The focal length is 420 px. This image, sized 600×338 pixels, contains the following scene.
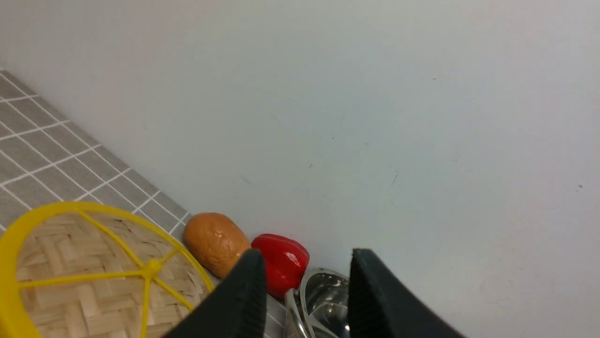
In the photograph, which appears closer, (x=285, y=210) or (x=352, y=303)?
(x=352, y=303)

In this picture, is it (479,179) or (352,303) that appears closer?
(352,303)

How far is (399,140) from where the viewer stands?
0.541 meters

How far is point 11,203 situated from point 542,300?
688mm

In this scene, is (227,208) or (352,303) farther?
(227,208)

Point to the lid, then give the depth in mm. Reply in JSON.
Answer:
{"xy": [93, 281], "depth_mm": 334}

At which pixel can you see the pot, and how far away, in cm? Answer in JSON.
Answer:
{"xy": [324, 300], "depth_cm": 55.4}

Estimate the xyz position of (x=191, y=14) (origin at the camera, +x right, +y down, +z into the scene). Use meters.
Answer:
(-0.128, -0.186, 0.495)

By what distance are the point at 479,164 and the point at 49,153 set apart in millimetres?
508

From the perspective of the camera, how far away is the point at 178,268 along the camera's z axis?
1.378 ft

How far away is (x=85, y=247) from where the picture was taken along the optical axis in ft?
1.168

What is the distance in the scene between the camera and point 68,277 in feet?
1.062

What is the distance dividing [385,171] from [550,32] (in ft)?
0.807

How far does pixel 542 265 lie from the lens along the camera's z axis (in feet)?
2.007

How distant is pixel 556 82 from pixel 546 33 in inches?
2.42

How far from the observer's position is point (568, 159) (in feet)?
1.782

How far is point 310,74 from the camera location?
0.513m

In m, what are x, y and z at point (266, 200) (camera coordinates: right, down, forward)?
(-0.049, 0.036, 0.575)

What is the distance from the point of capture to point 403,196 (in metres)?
0.572
